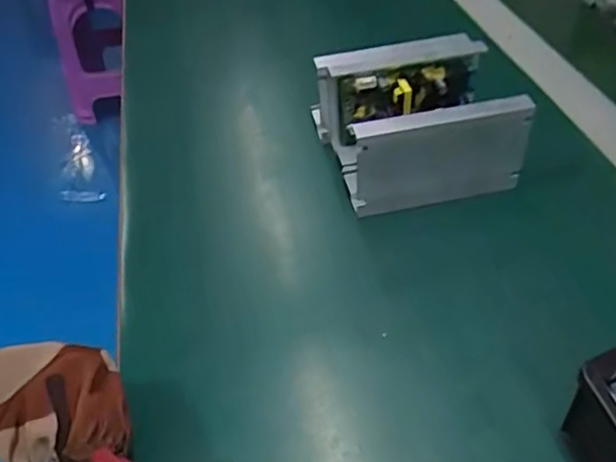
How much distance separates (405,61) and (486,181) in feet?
0.365

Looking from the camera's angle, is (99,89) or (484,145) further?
(99,89)

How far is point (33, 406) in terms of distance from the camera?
0.873 feet

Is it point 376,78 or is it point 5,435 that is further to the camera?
point 376,78

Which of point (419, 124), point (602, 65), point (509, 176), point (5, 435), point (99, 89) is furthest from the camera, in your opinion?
point (99, 89)

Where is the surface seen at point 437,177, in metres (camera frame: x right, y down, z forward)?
(0.093, -0.038, 0.427)

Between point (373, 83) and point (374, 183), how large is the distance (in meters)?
0.086

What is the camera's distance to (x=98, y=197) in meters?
1.705

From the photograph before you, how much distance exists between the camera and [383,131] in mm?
398

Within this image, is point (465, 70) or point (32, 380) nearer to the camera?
point (32, 380)

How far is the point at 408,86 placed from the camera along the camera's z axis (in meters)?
0.462

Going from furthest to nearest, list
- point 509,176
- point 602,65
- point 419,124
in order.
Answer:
point 602,65, point 509,176, point 419,124

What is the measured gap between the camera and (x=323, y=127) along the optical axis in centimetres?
50.4

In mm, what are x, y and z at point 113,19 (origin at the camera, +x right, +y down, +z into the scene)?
(-599, -651, 1819)

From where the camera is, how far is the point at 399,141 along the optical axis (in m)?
0.401

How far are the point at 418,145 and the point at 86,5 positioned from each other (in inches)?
63.30

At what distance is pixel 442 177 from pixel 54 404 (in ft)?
0.954

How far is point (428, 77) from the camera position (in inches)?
18.27

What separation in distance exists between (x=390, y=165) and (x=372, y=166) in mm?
13

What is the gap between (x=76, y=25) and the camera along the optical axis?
6.152 ft

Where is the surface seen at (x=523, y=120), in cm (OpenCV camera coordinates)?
(15.0, -7.7, 41.2)

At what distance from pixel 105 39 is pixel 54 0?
0.270m

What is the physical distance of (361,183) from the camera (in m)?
0.430
